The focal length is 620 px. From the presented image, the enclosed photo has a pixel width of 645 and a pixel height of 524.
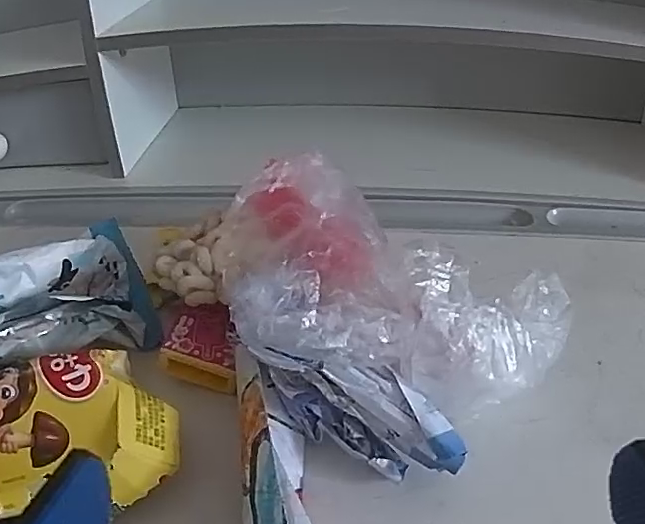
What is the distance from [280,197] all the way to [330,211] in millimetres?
24

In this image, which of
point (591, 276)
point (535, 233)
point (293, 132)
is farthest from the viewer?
point (293, 132)

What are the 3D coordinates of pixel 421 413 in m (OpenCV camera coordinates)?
(0.040, 0.062, 0.244)

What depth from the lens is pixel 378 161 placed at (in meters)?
0.502

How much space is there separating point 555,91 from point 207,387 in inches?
17.64

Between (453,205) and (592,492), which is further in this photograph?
(453,205)

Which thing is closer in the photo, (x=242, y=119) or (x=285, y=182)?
(x=285, y=182)

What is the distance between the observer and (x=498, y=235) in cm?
41.3

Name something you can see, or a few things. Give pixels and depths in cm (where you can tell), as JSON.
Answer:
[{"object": "yellow snack bag", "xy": [38, 418], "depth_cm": 24.7}, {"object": "small red box", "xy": [197, 342], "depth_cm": 30.8}, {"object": "long printed packet", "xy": [272, 509], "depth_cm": 21.4}, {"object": "blue-and-white wrapper", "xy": [18, 311], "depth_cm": 28.5}, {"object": "clear plastic bag", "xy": [418, 311]}]

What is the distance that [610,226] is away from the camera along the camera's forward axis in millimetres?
416

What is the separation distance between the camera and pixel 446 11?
43.6cm

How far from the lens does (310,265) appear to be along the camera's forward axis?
252mm

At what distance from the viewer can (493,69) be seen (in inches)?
21.90

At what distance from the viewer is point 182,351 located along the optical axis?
30.4 cm

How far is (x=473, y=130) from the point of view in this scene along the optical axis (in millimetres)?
547

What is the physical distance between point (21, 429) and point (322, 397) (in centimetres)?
13.8

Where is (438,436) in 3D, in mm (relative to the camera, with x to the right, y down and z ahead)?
(47, 71, 239)

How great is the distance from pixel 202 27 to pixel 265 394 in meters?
0.289
